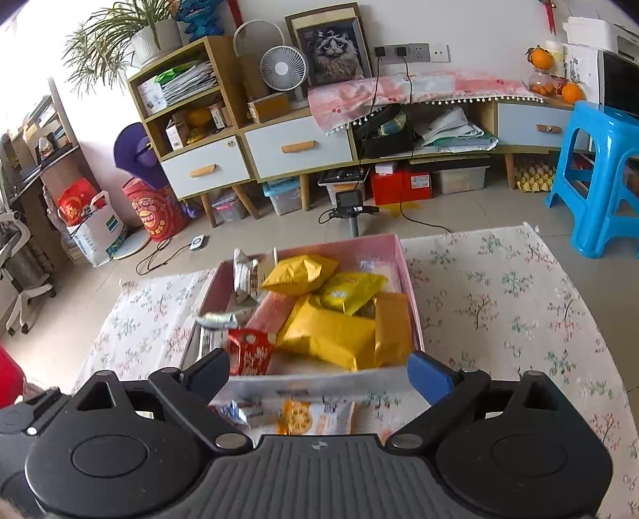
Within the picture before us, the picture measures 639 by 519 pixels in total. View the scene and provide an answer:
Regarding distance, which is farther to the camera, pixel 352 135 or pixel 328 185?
pixel 328 185

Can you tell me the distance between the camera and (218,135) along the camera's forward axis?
3.428 ft

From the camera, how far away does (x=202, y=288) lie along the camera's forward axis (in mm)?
471

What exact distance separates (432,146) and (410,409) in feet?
3.174

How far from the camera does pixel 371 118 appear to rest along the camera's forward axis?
3.083 feet

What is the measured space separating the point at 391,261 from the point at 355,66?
1023 millimetres

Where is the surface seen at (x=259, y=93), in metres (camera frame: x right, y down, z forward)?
(-0.232, -0.654, 1.030)

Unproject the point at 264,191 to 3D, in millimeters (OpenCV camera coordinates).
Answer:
(-231, -289, 1232)

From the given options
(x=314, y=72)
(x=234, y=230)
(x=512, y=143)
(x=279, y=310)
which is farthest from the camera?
(x=234, y=230)

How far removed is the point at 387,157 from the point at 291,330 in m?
0.889

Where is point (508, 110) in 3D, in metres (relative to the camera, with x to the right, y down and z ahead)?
(0.672, -0.550, 0.824)

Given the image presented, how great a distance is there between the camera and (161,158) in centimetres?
108.7

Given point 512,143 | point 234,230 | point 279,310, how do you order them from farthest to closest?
point 234,230 > point 512,143 > point 279,310

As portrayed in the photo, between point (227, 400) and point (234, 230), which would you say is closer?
point (227, 400)

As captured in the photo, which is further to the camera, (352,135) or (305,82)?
(305,82)

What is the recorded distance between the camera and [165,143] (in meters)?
1.100

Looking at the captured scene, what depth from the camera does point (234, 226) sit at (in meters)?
1.308

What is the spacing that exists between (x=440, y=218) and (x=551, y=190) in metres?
0.580

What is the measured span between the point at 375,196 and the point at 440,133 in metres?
0.354

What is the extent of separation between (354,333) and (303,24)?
1.207m

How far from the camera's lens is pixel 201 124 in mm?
1136

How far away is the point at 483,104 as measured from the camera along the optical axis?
890 millimetres

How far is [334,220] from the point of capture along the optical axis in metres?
1.144
